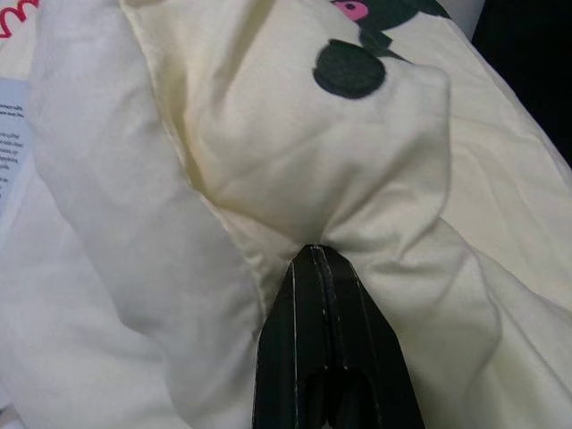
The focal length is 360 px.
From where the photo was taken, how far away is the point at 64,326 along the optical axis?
118mm

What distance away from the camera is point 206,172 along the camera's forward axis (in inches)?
3.81

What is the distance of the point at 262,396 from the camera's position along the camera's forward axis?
0.211ft

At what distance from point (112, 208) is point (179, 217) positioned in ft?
0.056

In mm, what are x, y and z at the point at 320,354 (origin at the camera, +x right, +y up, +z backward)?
(7, -28, -68)

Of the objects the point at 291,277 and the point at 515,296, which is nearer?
the point at 291,277

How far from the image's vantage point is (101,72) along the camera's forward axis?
98mm

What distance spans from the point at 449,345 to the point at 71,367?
11.2cm

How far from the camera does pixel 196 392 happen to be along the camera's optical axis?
3.37 inches

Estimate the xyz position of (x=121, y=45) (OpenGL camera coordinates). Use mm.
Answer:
(-46, 45, -101)

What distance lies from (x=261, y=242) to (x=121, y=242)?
0.035 meters

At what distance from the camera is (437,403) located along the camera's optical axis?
0.092 meters

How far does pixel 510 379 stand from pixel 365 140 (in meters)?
0.075

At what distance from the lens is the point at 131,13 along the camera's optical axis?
0.358 feet

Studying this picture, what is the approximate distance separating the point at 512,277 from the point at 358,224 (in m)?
0.060

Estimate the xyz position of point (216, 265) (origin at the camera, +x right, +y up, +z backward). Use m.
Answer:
(-0.017, -0.014, -0.089)

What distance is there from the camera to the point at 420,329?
0.316 feet

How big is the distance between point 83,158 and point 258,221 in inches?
1.90

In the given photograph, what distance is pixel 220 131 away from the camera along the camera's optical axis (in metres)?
0.097
